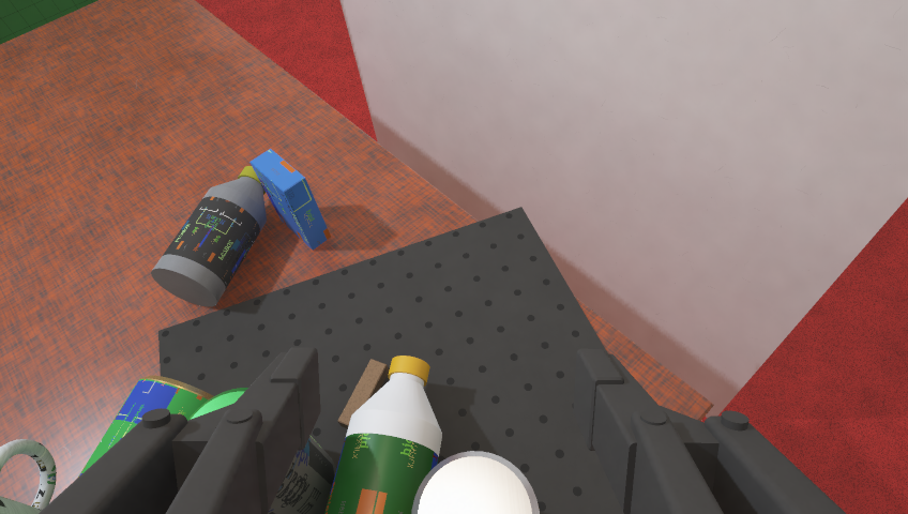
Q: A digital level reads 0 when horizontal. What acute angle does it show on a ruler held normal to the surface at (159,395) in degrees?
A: about 84°
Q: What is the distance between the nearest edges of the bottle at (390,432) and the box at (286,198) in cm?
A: about 16.7 cm
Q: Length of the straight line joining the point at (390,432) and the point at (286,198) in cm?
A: about 22.9 cm
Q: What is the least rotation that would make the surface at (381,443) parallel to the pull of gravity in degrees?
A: about 89°
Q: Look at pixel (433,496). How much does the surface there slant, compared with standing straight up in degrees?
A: about 90°
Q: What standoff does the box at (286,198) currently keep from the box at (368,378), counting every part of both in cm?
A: about 14.4 cm
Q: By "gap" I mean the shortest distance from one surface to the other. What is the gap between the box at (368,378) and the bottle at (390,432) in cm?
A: about 1.0 cm
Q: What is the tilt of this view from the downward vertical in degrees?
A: about 36°
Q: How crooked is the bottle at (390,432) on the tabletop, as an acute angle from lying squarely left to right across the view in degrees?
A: about 81°
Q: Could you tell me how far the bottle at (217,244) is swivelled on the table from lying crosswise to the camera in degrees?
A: about 74°
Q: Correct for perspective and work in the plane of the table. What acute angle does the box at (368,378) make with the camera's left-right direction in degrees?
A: about 67°
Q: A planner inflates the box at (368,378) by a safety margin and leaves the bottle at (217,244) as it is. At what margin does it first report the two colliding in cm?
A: about 15.4 cm
